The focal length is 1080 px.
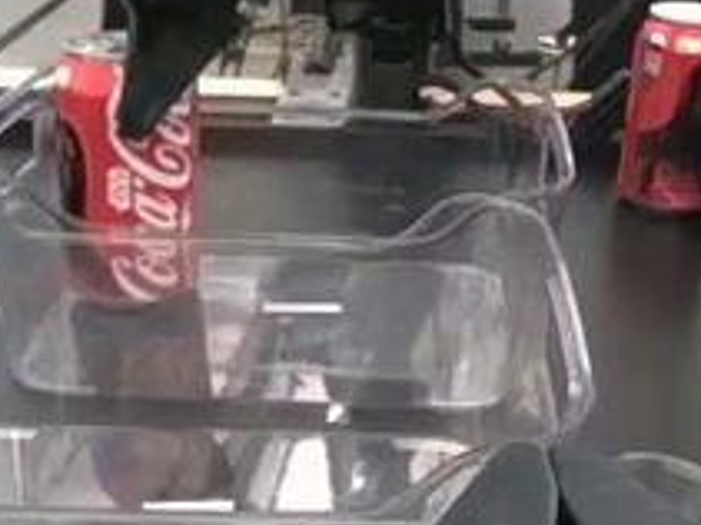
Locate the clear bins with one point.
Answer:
[111,407]

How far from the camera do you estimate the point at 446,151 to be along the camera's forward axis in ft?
2.423

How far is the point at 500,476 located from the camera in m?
0.092

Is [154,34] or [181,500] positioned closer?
[181,500]

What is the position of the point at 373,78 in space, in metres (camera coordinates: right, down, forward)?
(0.018, -0.126, 0.749)

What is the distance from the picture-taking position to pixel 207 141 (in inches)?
29.60

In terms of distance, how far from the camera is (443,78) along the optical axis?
750mm

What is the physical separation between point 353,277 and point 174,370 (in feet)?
0.298

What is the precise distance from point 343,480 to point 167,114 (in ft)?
0.612

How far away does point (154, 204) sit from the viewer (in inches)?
20.46

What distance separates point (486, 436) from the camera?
0.440m

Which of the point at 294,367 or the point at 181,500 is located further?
the point at 294,367

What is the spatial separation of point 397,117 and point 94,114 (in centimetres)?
28.2

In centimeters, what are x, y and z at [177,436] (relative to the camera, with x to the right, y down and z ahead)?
(-6.9, 7.1, 44.5)

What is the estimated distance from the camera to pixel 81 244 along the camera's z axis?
441 millimetres

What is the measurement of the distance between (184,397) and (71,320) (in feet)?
0.185

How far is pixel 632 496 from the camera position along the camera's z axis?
0.280ft

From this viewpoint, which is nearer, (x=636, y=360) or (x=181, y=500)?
(x=181, y=500)
